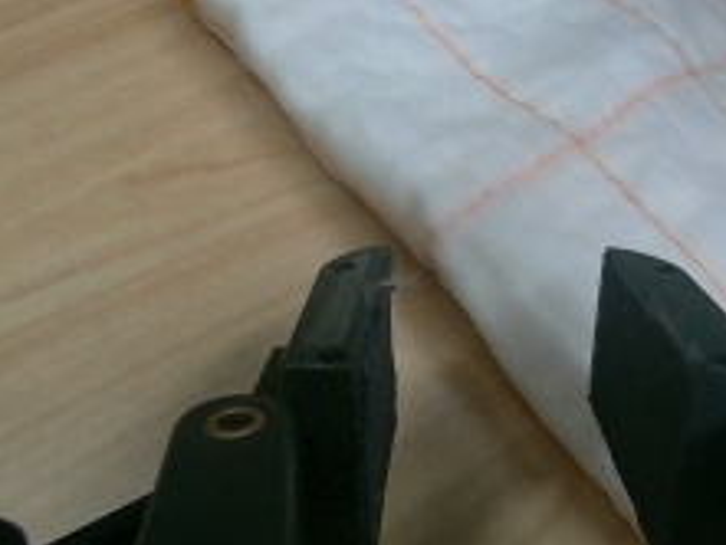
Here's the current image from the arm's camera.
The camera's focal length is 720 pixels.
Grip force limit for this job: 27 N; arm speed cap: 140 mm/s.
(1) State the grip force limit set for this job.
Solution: The grip force limit is 27 N.
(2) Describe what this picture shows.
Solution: A black two-fingered gripper is open above a wood-grain surface, with a white cloth with orange lines lying on it.
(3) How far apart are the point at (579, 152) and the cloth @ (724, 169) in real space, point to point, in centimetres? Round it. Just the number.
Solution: 3
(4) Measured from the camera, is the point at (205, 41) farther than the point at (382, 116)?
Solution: yes
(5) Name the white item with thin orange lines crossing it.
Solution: A folded cloth
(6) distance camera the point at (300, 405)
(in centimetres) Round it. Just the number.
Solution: 8
